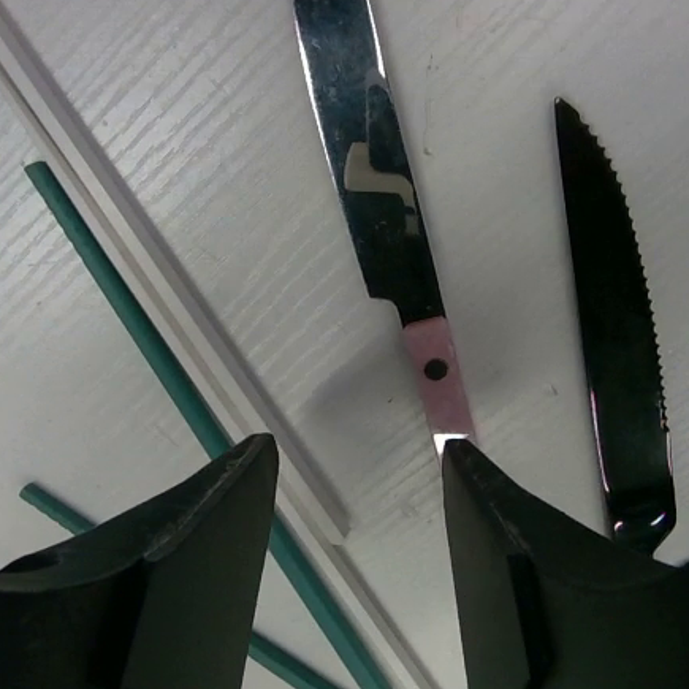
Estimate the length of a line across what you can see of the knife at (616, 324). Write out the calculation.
Real span ≈ 1.8 cm
Opposite edges: (581, 330), (651, 320)
Span in the image = √((651 − 581)² + (330 − 320)²) = 71 px
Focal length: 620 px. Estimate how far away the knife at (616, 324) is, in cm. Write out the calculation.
Depth = focal length × real span ÷ span in the image = 620 × 1.8 ÷ 71 = 15.7 cm
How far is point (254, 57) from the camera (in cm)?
13.4
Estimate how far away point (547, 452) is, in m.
0.170
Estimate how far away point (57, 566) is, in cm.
7.2
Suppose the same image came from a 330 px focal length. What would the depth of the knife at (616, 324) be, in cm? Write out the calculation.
Depth = focal length × real span ÷ span in the image = 330 × 1.8 ÷ 71 = 8.4 cm
